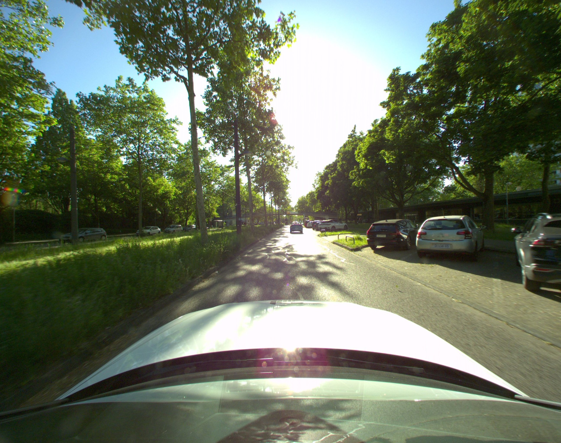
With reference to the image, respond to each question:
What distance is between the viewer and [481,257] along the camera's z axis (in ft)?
23.8

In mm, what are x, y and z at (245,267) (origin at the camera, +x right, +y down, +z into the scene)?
(-1303, 1573, 7039)

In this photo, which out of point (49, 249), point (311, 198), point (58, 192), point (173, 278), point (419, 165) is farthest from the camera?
point (311, 198)

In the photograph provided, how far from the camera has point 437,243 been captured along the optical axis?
23.8 ft

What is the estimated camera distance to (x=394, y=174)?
21.1 meters

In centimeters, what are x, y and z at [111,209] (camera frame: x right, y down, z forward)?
(-3208, -201, 3884)

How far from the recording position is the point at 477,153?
313 inches

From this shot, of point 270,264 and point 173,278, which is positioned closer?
point 173,278

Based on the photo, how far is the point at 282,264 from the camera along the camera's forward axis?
24.7 ft

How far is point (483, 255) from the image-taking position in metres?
7.74

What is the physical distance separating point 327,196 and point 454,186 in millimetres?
46753

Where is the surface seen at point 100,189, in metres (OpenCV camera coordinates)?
(-23.88, -3.89, 27.19)

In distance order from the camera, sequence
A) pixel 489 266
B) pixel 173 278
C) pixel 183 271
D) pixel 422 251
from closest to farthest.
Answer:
pixel 173 278, pixel 183 271, pixel 489 266, pixel 422 251

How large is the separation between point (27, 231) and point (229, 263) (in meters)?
35.3

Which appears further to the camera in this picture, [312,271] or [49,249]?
[49,249]

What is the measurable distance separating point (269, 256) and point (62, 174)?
33884 mm

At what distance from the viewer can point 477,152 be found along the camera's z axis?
26.4 ft

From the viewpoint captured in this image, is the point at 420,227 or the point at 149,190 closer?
the point at 420,227

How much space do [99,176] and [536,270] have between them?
116ft

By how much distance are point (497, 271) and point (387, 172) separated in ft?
60.5

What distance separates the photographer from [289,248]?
12010 millimetres

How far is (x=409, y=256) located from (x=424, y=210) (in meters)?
38.0

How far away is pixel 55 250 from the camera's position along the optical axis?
438 inches
